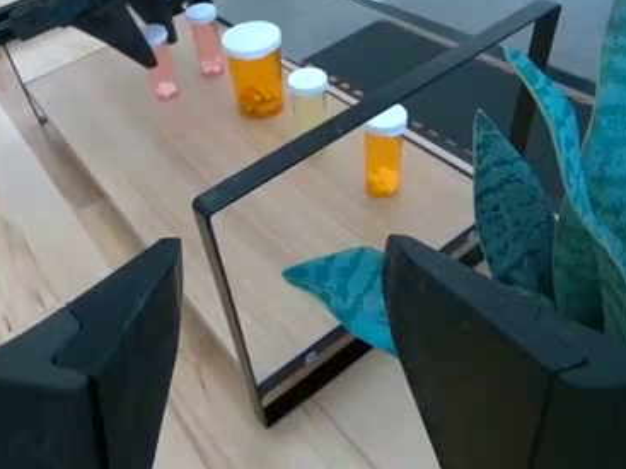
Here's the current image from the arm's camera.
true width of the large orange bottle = 39 mm
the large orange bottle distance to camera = 419 mm
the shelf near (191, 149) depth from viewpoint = 435 mm
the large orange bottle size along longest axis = 76 mm
